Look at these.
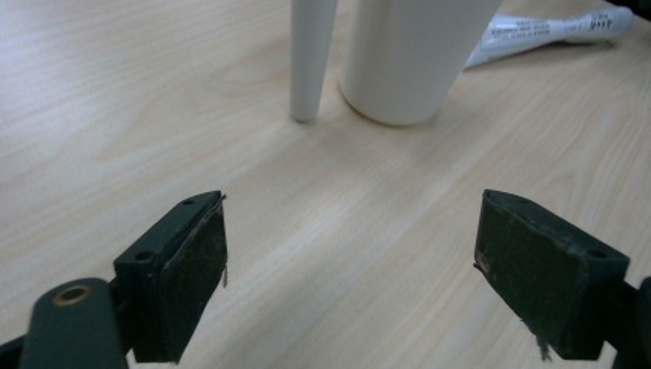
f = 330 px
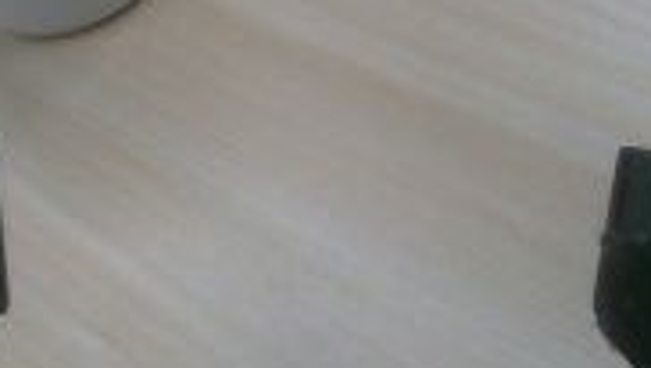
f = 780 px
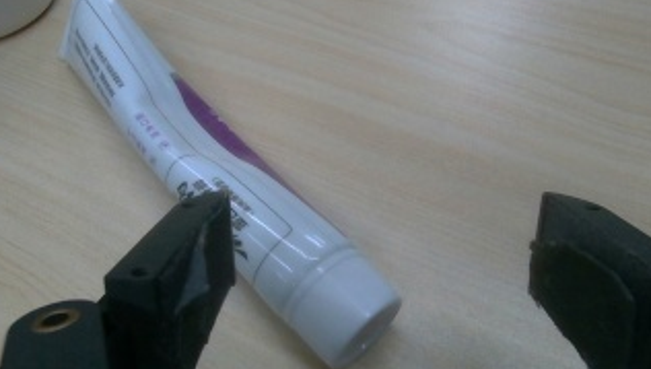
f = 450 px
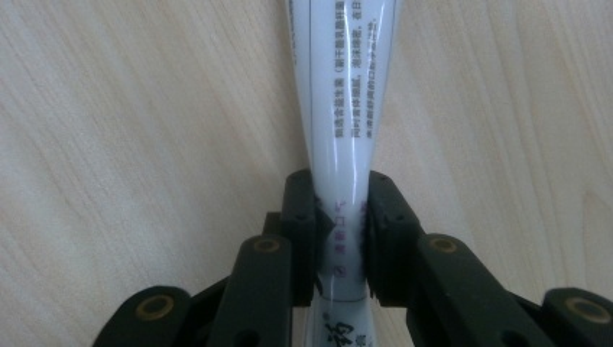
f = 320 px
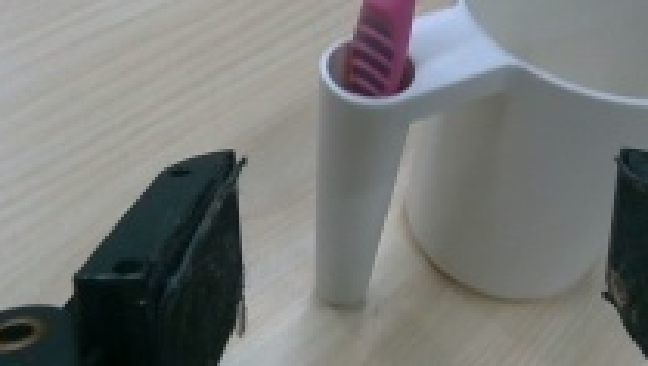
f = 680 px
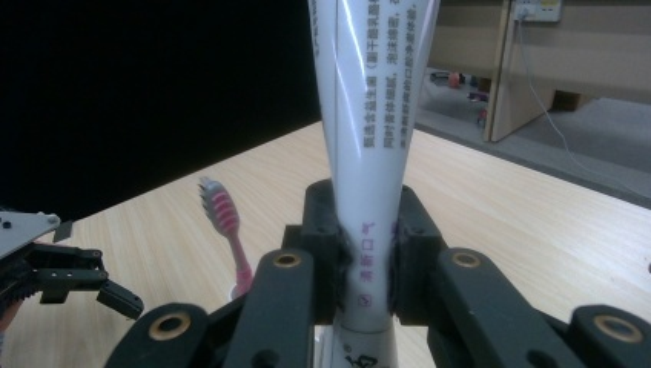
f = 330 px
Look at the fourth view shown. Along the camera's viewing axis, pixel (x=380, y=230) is 71 millimeters out.
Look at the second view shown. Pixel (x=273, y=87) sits 209 millimeters from the camera.
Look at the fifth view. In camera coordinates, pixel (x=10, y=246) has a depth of 225 millimeters.
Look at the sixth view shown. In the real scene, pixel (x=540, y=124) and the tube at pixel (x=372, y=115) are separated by 2205 millimeters, point to point.
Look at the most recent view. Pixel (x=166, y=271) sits 372 millimeters from the camera.
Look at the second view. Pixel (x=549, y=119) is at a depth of 194 millimeters.
